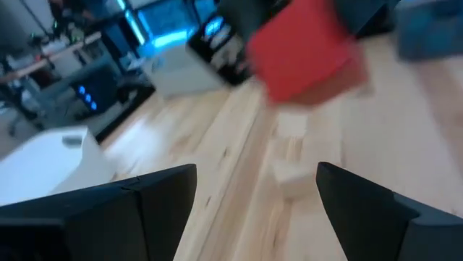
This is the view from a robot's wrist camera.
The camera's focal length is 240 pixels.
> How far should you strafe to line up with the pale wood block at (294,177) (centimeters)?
Probably 4.6 centimeters to the right.
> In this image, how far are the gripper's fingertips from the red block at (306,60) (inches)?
Approximately 2.2 inches.
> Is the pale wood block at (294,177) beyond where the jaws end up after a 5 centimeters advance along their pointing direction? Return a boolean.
True
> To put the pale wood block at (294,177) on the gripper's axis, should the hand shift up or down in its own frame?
You'd move down.
